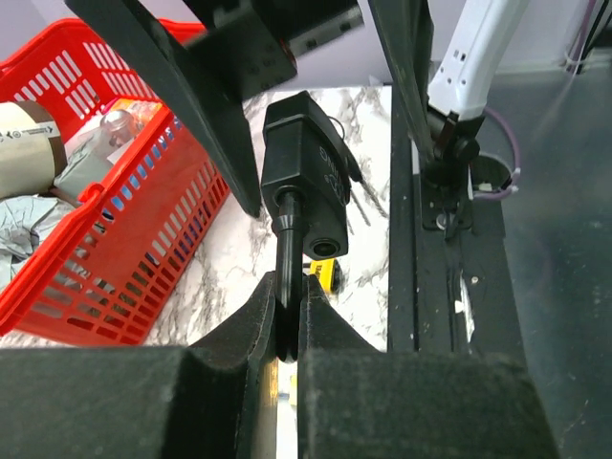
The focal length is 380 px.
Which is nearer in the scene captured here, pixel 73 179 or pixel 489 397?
pixel 489 397

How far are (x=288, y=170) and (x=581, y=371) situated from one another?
1.524ft

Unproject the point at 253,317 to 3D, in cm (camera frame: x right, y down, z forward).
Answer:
(-1.4, 2.2, 9.7)

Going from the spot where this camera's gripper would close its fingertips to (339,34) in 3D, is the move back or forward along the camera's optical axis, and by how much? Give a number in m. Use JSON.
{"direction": "forward", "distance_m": 0.051}

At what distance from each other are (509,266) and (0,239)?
585 mm

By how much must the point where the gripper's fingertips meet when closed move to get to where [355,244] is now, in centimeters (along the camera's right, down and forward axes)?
(7.6, -0.3, 41.1)

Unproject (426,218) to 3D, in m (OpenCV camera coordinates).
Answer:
(0.176, -0.023, 0.560)

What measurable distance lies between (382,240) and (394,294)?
8.3cm

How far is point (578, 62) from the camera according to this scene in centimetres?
67.6

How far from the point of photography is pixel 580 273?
481 millimetres

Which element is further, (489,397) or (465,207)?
(465,207)

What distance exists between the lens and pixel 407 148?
2.136 ft

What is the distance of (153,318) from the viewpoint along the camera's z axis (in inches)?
20.69

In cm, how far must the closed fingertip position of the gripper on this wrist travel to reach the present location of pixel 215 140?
7.9

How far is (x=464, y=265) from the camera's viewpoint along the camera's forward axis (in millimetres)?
512

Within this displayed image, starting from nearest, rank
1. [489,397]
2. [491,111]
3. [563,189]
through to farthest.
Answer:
1. [489,397]
2. [563,189]
3. [491,111]

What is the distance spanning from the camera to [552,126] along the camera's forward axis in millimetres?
621

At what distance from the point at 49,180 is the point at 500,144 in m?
0.693

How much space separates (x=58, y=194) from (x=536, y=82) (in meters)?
0.819

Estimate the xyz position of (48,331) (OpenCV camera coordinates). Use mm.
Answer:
(-254, 95, 361)

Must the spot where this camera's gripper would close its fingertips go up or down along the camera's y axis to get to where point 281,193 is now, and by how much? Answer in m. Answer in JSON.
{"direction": "up", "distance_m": 0.033}

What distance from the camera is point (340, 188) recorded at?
0.521 ft

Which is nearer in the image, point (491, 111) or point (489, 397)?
point (489, 397)

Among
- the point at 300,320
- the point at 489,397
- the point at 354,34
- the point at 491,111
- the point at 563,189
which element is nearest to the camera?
the point at 489,397

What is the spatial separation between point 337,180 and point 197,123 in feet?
0.240

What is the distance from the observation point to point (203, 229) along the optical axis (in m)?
0.595

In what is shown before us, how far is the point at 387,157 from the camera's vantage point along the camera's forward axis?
0.644m
